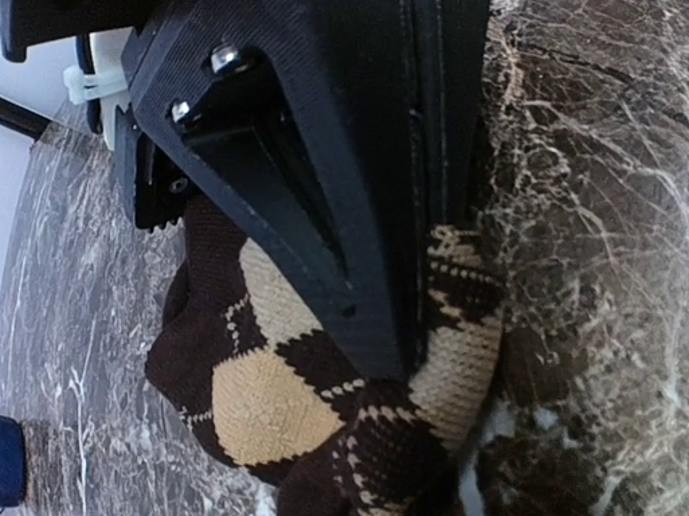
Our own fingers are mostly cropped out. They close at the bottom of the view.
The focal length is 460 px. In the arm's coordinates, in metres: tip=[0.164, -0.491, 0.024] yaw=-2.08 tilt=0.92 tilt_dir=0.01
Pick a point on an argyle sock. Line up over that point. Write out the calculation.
Argyle sock: pixel (261, 406)
Where the gripper would land: (418, 497)
Gap right in the image: about -0.033 m
Gap up in the image: about 0.023 m
Image right, in the arm's axes = (cos(yaw), sin(yaw)) = (cos(-2.08), sin(-2.08)) = (-0.487, -0.873)
Image up, in the arm's axes = (-sin(yaw), cos(yaw)) = (0.873, -0.487)
Move = gap right * image right + gap up * image up = -0.033 * (-0.487, -0.873) + 0.023 * (0.873, -0.487) = (0.036, 0.018) m
Target = tip + move = (0.164, -0.491) + (0.036, 0.018) = (0.200, -0.473) m
Length of the move = sqrt(0.036^2 + 0.018^2) = 0.040 m
Already lined up (within 0.02 m)? 0.040 >= 0.02, so no
